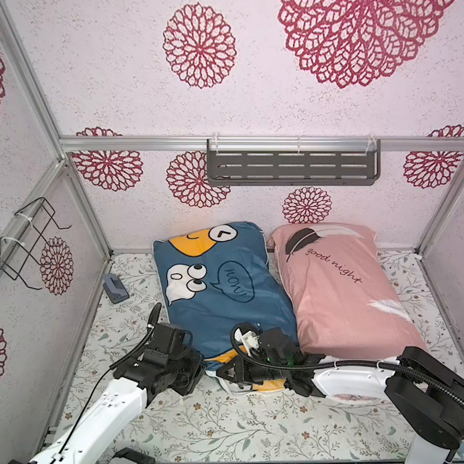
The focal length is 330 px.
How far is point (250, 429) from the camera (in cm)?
84.3
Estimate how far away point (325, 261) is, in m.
1.01
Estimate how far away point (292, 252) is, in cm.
107.4
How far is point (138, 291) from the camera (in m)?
1.12
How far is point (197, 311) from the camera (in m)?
0.97
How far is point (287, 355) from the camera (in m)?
0.69
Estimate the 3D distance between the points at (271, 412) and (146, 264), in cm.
68.2
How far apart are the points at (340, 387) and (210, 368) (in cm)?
34.3
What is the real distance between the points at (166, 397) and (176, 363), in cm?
24.5
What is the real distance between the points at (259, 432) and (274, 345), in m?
0.30
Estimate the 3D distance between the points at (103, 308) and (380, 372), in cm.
88.1
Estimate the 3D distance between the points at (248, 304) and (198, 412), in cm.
33.0
